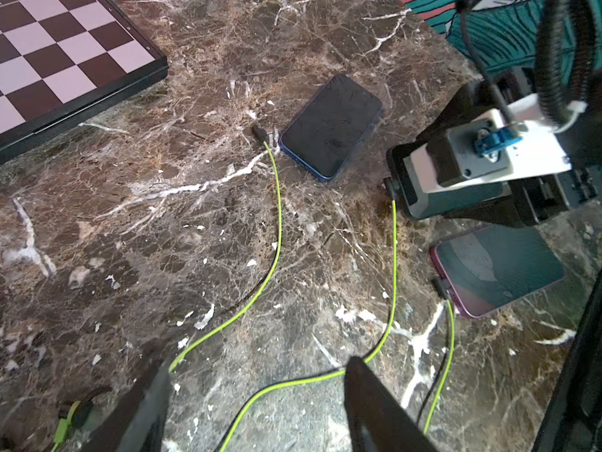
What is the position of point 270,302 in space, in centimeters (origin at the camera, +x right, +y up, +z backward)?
(-2.8, -6.0, -25.9)

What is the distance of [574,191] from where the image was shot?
240 millimetres

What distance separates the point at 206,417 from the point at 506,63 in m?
0.661

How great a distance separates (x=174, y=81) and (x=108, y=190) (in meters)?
0.140

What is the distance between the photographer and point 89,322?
205 mm

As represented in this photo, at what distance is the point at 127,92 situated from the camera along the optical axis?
272 millimetres

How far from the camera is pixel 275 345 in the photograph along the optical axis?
0.814 ft

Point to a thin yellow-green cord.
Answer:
(298, 381)

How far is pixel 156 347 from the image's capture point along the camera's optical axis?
0.216 m

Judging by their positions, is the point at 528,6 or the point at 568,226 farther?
the point at 528,6

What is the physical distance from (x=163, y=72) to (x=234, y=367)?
278 mm

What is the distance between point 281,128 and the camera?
0.334 meters

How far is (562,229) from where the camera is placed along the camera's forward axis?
1.390ft

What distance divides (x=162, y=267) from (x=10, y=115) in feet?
0.555

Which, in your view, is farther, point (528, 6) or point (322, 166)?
point (528, 6)

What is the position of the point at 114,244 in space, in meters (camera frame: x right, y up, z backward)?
(-0.153, -0.014, -0.228)

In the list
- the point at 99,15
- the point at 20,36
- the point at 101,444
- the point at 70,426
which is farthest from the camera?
the point at 99,15

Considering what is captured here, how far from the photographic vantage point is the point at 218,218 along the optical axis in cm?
26.9
